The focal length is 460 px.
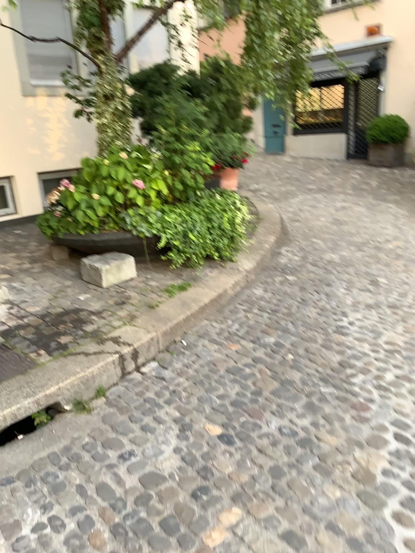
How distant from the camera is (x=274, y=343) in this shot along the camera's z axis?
3.26 meters

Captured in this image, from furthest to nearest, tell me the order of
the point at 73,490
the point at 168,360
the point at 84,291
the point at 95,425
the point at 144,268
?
the point at 144,268 > the point at 84,291 > the point at 168,360 > the point at 95,425 > the point at 73,490

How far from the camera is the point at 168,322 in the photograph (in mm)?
3504

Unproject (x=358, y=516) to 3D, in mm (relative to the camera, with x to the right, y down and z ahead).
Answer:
(589, 946, 1808)

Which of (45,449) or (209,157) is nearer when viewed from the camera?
(45,449)

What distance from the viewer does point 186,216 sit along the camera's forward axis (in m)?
4.30

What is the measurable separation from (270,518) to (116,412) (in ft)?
3.72

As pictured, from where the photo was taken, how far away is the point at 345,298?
3947 mm

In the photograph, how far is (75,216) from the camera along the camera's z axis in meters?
4.20

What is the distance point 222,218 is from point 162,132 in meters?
1.00

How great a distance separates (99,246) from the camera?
4750 millimetres

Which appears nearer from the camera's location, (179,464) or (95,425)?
(179,464)

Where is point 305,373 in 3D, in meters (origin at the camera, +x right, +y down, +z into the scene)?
(0.59, 0.61, 2.84)

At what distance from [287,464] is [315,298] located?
2.07 m

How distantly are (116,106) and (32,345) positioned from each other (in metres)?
2.87

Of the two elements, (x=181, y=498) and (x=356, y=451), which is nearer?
(x=181, y=498)

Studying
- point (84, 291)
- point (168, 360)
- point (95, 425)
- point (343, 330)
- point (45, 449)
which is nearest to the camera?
point (45, 449)

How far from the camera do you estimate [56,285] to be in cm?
421

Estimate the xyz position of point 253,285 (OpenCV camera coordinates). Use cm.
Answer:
(42, 10, 434)

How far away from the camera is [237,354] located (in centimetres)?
315

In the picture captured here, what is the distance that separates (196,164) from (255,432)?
268cm

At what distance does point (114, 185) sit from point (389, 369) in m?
2.79

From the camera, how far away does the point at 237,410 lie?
8.30 feet
